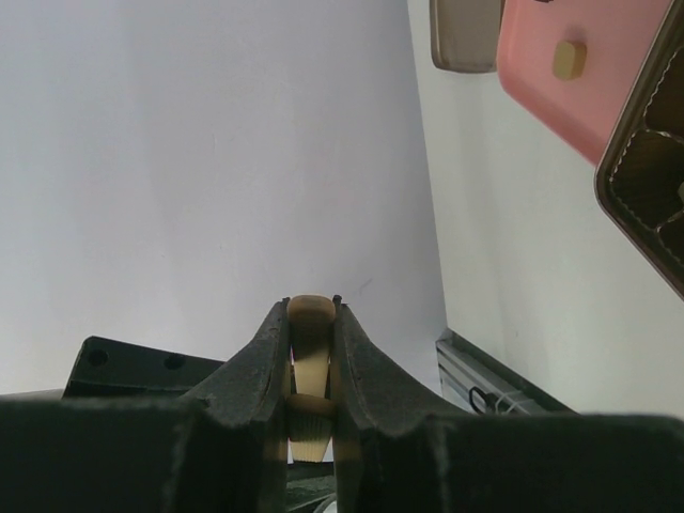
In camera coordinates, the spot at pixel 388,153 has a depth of 78.0 cm.
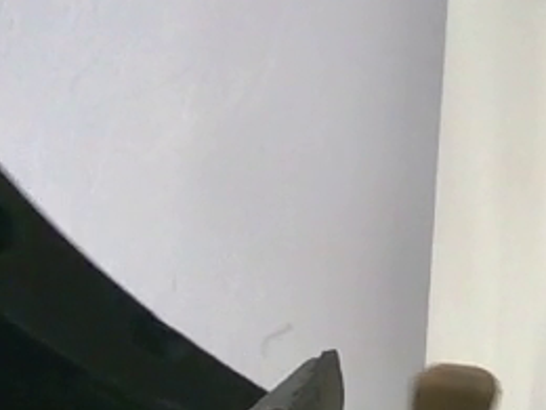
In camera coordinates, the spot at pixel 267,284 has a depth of 78.8 cm.
